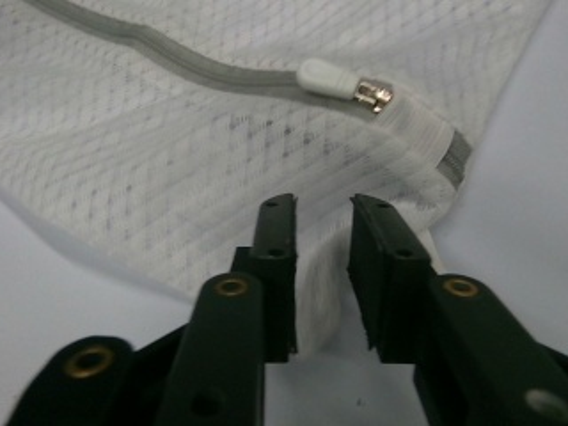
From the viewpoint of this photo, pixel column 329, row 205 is 11.6 centimeters away.
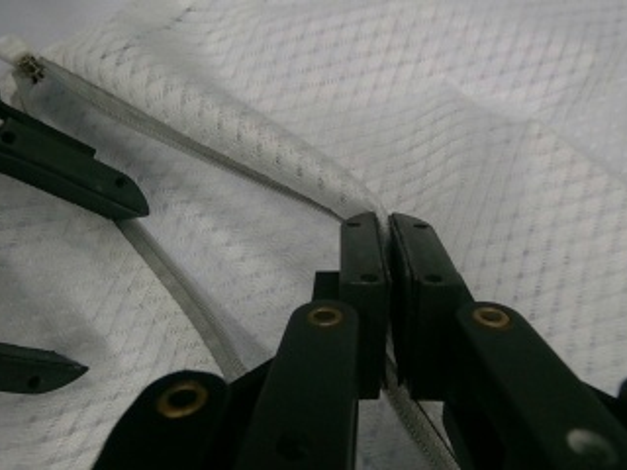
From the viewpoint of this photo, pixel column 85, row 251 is 13.4 centimeters away.
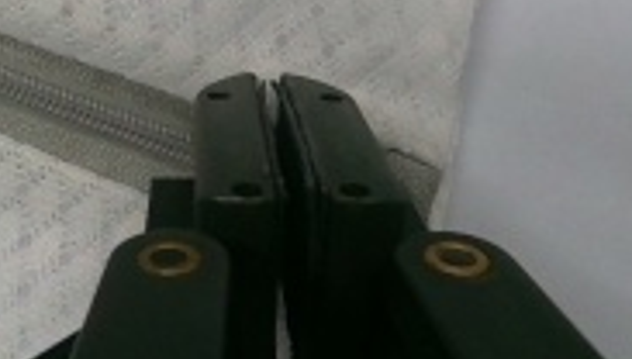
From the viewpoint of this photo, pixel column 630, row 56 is 11.8 centimeters away.
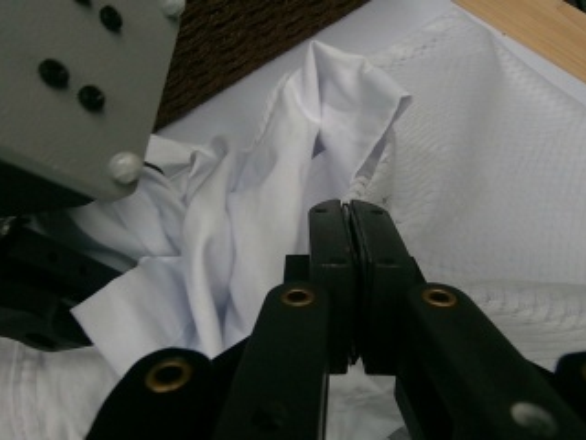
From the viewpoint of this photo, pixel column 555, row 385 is 5.7 centimeters away.
